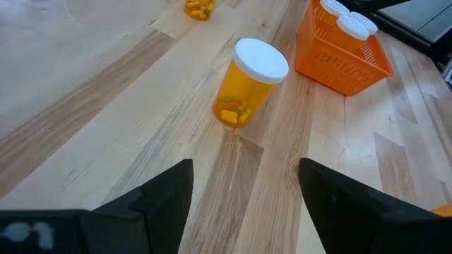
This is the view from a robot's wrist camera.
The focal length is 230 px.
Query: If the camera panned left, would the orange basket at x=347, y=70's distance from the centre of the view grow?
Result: yes
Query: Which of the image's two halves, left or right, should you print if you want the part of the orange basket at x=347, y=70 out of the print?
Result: left
